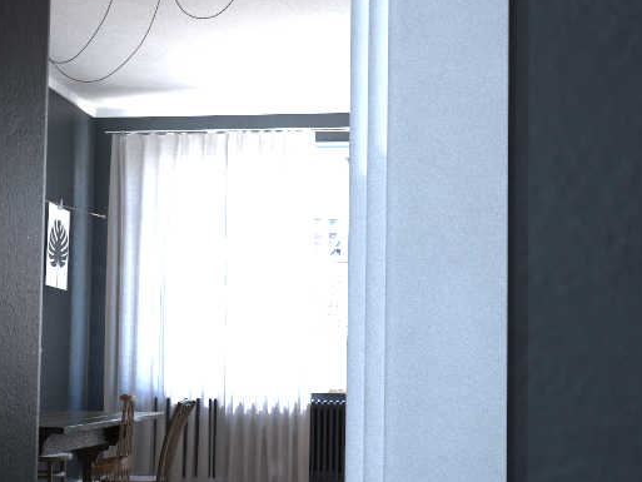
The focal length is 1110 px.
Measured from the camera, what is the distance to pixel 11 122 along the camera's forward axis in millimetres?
2759

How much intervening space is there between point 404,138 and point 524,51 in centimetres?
10

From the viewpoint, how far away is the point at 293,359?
8.22 m

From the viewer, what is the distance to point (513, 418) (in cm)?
70

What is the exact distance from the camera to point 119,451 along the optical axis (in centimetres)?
525

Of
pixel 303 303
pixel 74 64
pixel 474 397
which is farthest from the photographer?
pixel 303 303

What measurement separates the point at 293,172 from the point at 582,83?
25.2 ft

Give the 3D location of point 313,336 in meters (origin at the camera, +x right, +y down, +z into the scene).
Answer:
(-0.06, 0.75, 8.65)

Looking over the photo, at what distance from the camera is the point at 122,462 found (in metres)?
4.97

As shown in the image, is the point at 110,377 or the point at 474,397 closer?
the point at 474,397

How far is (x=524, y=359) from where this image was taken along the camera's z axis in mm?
704

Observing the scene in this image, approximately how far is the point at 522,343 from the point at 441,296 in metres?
0.07

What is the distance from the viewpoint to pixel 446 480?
0.67 meters

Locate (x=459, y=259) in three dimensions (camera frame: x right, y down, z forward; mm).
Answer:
(85, 12, 687)

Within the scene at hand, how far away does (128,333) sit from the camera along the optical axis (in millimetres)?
8475

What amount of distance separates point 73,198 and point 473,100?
7.91 metres

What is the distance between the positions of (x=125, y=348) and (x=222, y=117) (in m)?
1.95

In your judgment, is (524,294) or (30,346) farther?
(30,346)

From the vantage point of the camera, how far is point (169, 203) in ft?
27.9

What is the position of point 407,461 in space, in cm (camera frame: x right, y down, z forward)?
(5, 14, 68)

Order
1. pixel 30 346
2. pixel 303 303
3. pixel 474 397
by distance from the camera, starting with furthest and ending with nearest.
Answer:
pixel 303 303 > pixel 30 346 > pixel 474 397

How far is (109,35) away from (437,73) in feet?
21.0

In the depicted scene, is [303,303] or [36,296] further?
[303,303]
